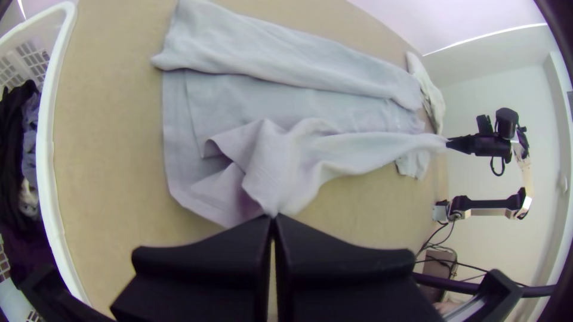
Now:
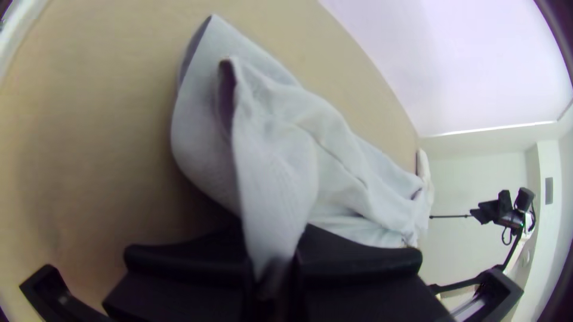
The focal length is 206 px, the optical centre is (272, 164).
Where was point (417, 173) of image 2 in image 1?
[408, 70]
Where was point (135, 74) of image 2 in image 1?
[124, 26]
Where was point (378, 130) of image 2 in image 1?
[311, 22]
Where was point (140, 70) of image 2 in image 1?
[126, 24]
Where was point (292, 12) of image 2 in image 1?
out of view
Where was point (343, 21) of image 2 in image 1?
out of view
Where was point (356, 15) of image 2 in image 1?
out of view
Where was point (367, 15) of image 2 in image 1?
out of view
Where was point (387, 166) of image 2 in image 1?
[321, 41]
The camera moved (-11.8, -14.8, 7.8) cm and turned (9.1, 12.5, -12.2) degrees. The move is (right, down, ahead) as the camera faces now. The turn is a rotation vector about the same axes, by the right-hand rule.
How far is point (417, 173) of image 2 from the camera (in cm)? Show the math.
Match in image 1: (408, 70)
Lens distortion: too large to triangulate
Estimated depth ≈ 56.6 cm
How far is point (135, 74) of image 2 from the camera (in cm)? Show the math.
Match in image 1: (124, 26)
Lens distortion: too large to triangulate
Estimated depth ≈ 7.8 cm
